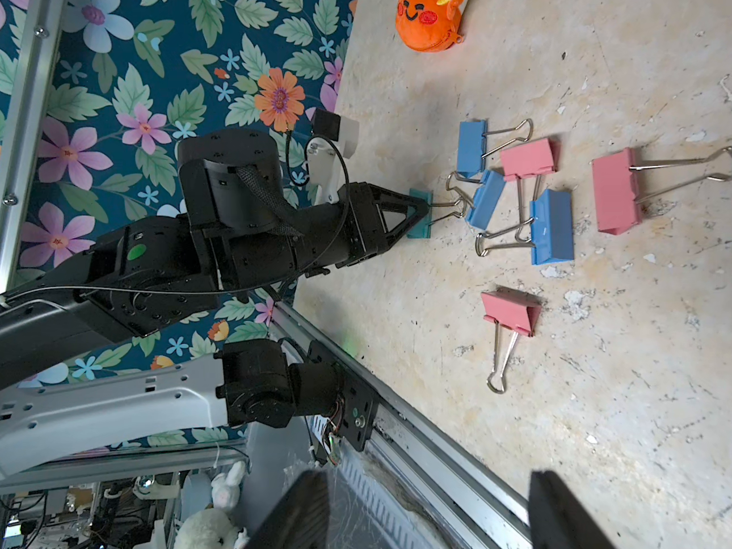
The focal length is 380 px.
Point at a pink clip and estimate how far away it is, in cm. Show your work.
Pixel: (526, 161)
Endpoints: (503, 164), (552, 154)
Size in pixels = √((552 − 503)² + (164 − 154)²) = 50 px
Physical size ≈ 4.3 cm
Depth = focal length × physical size ÷ size in pixels = 380 × 4.3 ÷ 50 = 32.7 cm
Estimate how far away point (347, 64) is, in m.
0.662
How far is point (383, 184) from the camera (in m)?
0.516
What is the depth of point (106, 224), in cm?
61.0
